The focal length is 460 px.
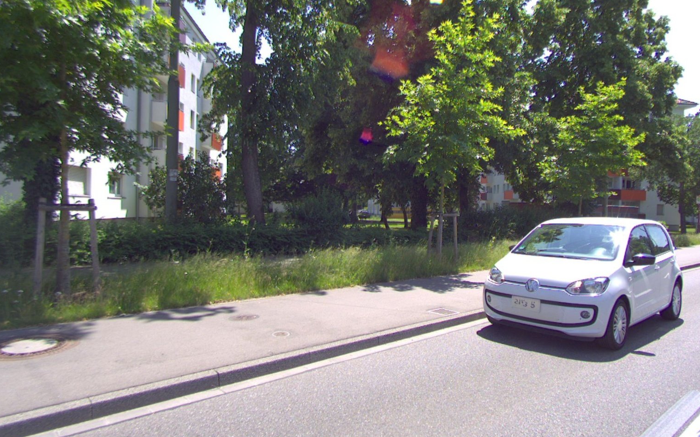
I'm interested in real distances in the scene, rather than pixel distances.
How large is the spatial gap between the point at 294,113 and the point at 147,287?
7244mm

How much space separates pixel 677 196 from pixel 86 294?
50.5 meters

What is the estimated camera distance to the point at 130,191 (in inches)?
978

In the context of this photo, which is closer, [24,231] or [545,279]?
[545,279]

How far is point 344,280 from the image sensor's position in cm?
833

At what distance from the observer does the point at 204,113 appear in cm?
1533

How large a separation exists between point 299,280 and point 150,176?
786 centimetres

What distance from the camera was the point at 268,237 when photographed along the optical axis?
41.0 feet

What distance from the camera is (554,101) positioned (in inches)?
1111

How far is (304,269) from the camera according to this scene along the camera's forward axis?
839 cm

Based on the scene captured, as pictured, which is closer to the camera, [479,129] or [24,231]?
[24,231]

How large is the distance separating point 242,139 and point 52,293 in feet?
23.8

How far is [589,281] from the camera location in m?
5.29

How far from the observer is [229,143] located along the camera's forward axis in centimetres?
1232

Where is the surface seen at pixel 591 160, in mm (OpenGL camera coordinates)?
(8509, 1988, -16345)

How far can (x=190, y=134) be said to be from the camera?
110 ft

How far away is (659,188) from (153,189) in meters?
58.0

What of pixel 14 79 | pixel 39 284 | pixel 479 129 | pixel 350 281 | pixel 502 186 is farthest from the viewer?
pixel 502 186

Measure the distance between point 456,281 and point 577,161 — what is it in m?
10.6

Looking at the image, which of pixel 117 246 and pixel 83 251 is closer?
pixel 83 251

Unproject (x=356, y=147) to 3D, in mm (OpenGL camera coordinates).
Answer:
(292, 3039, -20397)

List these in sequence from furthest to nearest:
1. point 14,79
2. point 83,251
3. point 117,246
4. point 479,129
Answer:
point 479,129
point 117,246
point 83,251
point 14,79

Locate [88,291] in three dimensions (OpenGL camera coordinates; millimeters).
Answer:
(-3618, -969, -6275)
